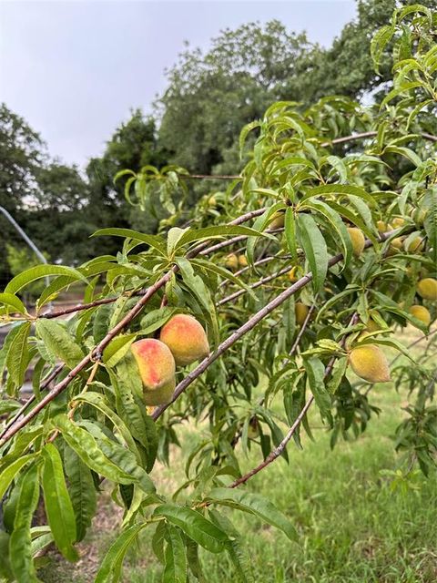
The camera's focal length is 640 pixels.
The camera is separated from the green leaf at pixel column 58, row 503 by 52 cm.
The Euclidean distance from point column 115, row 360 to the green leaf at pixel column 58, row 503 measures 15 cm.
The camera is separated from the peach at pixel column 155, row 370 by 65 cm.
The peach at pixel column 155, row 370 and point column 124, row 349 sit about 4 cm from each other.
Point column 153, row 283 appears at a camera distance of 72 cm.
